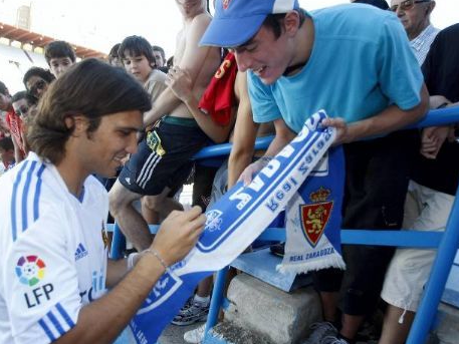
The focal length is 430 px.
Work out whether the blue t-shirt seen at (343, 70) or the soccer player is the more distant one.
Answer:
the blue t-shirt
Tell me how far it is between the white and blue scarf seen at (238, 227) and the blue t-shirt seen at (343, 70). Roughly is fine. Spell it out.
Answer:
twenty-one inches
